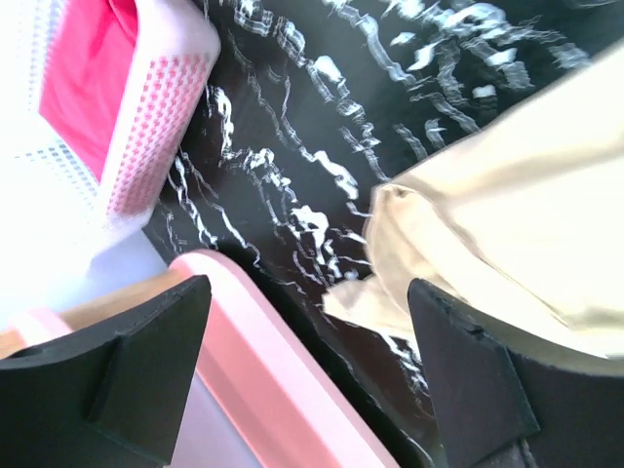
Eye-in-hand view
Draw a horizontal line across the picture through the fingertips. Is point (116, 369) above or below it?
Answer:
below
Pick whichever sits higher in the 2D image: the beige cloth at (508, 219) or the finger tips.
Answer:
the beige cloth at (508, 219)
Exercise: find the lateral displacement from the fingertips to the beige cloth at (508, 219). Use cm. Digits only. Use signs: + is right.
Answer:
12.6
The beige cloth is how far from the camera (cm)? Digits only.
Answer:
24.1
